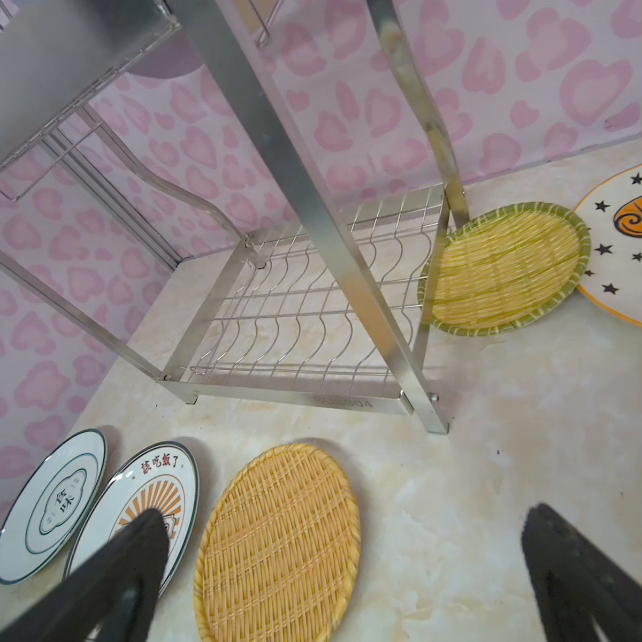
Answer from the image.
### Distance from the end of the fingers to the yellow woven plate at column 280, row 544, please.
29.6 centimetres

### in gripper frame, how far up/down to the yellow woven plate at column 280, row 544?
down by 24.3 centimetres

